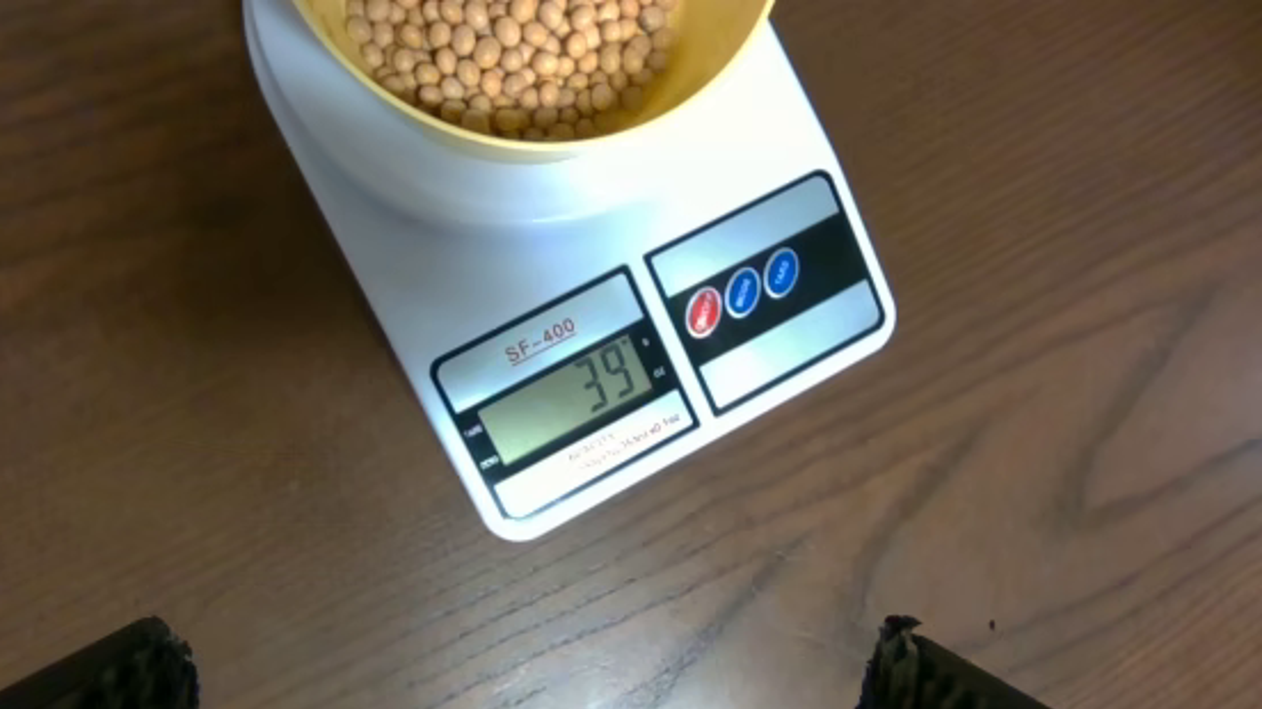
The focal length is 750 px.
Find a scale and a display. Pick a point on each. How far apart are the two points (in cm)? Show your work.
Scale: pixel (620, 293), depth ≈ 22.6 cm
Display: pixel (602, 380), depth ≈ 22.7 cm
Difference in the image plane ≈ 2.7 cm
Depth difference = 22.7 − 22.6 = 0.1 cm
Total distance = √(difference in the image plane² + depth difference²) = √(2.7² + 0.1²) = 2.7 cm
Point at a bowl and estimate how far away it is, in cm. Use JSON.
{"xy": [707, 44], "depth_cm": 18.2}
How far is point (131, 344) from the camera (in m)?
0.226
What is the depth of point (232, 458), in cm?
23.0
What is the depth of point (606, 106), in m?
0.199
